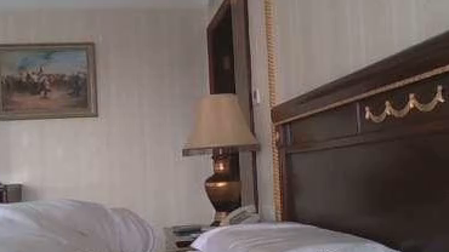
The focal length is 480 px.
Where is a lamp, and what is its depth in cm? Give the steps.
Pixel: (221, 133)
Edges: (200, 100), (241, 198)
Span in pixels = √((241 − 200)² + (198 − 100)²) = 106 px
Physical span ≈ 57.9 cm
Depth = focal length × physical span / span in pixels = 480 × 57.9 / 106 = 262.2 cm
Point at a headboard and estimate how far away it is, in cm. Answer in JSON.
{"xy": [437, 152], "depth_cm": 113.2}
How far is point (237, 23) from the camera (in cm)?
293.9
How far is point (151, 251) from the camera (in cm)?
199.2
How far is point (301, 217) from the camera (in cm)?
200.7
